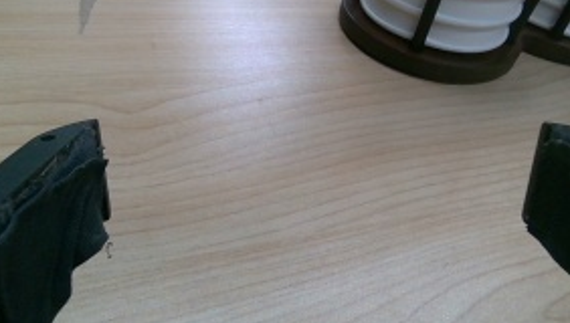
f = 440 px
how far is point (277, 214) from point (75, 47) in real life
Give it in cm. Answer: about 13.6 cm
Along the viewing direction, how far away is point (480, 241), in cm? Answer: about 16.4 cm
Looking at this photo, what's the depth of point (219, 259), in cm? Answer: about 14.3 cm
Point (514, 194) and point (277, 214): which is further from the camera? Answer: point (514, 194)
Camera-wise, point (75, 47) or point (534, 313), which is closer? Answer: point (534, 313)
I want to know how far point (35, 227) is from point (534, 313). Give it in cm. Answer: about 14.8 cm
